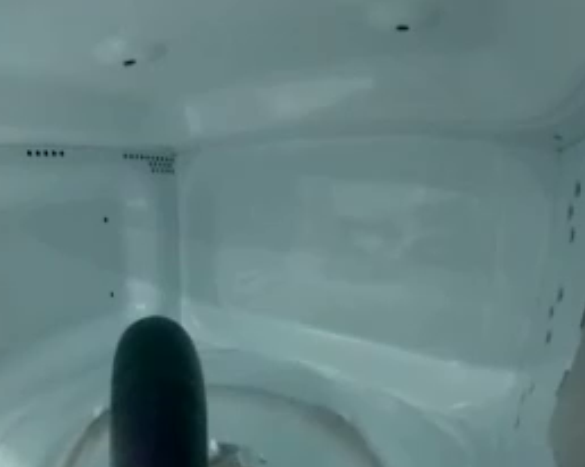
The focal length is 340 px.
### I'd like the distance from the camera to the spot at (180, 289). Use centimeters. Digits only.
31.7

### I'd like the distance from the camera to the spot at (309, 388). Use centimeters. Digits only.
23.6

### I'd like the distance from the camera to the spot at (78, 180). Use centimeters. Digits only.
22.2

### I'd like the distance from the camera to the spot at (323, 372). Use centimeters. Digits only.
26.7

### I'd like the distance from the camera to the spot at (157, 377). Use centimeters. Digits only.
10.5

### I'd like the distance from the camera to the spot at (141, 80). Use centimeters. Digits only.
17.3

